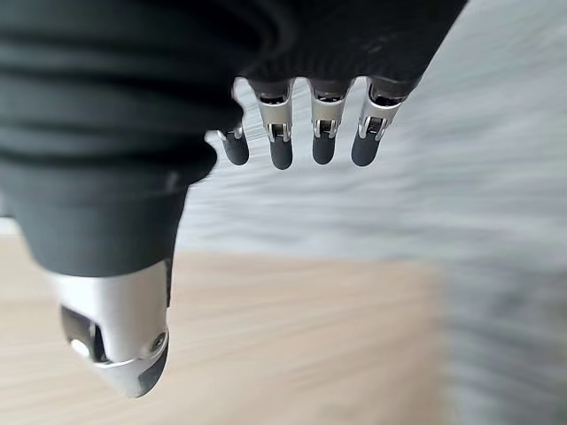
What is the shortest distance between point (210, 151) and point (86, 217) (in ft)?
0.088

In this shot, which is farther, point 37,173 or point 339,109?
point 339,109

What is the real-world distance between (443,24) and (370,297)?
0.351 meters

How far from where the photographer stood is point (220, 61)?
0.169ft

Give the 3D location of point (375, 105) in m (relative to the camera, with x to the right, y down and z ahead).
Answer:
(0.047, -0.055, 0.126)

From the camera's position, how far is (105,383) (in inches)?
7.54

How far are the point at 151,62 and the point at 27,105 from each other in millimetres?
19

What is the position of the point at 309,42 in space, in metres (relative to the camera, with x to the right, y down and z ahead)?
(0.009, -0.042, 0.063)

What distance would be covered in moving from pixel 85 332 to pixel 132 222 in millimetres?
49

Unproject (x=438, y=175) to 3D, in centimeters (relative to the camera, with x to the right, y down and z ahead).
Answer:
(41.0, -12.6, 67.8)

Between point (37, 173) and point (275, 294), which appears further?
point (275, 294)

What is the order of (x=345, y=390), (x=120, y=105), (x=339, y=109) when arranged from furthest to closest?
(x=345, y=390), (x=339, y=109), (x=120, y=105)

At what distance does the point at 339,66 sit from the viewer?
73mm

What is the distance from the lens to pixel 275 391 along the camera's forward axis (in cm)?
26.9

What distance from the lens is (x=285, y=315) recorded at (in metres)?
0.282

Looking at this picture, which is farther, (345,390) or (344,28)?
(345,390)

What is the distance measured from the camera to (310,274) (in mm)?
308

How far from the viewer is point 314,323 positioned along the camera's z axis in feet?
1.003

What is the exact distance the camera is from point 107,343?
3.32 inches

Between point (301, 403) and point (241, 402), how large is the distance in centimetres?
7.5

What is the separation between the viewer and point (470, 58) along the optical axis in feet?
2.101

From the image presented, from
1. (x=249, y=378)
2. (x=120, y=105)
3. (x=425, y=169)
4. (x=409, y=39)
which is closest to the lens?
(x=120, y=105)

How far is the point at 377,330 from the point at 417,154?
531mm
